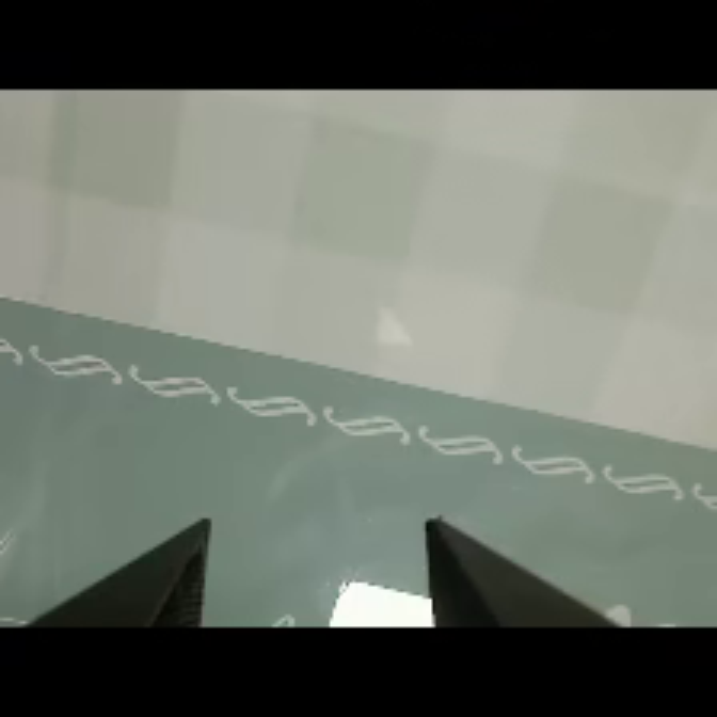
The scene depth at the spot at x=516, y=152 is 23.4 cm.
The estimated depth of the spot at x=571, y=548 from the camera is 28.9 cm.
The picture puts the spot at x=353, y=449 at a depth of 27.5 cm.
